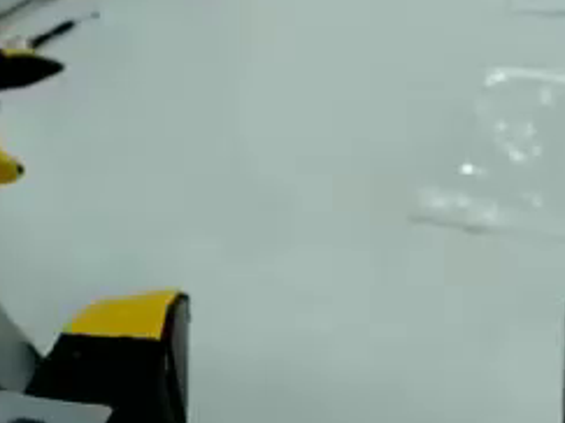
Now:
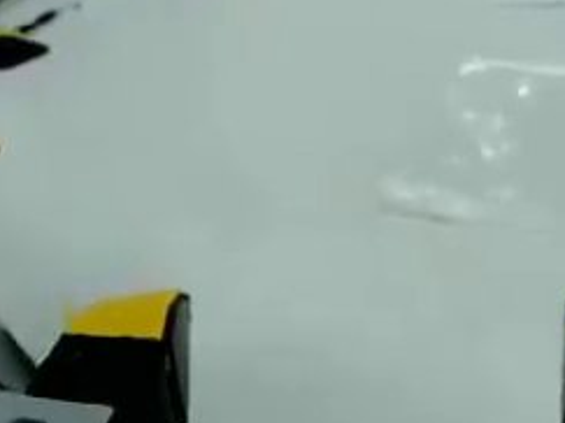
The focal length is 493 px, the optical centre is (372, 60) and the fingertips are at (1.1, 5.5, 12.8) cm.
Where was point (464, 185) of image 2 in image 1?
[485, 193]
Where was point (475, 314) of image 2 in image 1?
[494, 323]
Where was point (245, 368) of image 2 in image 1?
[253, 374]
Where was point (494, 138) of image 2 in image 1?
[516, 146]
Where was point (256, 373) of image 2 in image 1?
[264, 378]
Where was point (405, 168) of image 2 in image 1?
[426, 178]
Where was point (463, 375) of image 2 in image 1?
[481, 383]
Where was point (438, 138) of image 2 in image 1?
[455, 146]
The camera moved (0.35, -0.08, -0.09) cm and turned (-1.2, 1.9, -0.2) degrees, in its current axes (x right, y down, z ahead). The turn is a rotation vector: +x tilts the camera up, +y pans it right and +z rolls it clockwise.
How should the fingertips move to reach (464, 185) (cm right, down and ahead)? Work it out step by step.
In image 1: (485, 193)
Lens distortion: small
Corrected for the turn = (485, 193) rotated by (1.2, -1.9, 0.2) degrees = (467, 181)
Disparity in y = 181 − 185 = -4 px, too small to triangulate
Estimated depth ≈ 33.8 cm
Right of the camera ≈ 6.5 cm
Down from the camera ≈ 8.9 cm
From the fingertips = (right, down, depth) − fingertips = (6.5, 8.9, 33.8) − (1.1, 5.5, 12.8) = (5.4, 3.4, 21.0) cm
Between the fingers? no
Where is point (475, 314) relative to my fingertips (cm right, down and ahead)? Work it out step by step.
In image 1: (494, 323)
Lens distortion: too large to triangulate
Estimated depth ≈ 24.4 cm
Right of the camera ≈ 5.7 cm
Down from the camera ≈ 14.2 cm
From the fingertips = (right, down, depth) − fingertips = (5.7, 14.2, 24.4) − (1.1, 5.5, 12.8) = (4.6, 8.7, 11.6) cm
Between the fingers? no
